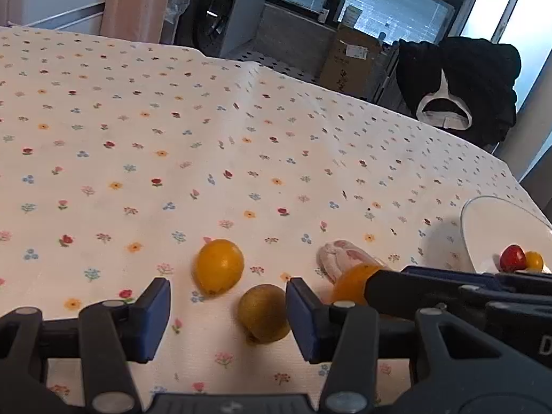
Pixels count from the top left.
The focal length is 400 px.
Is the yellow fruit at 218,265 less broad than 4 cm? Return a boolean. true
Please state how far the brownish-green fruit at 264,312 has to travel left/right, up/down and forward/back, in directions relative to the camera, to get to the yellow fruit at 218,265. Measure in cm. 2.1 to the left, then 1.9 up, then 1.5 forward
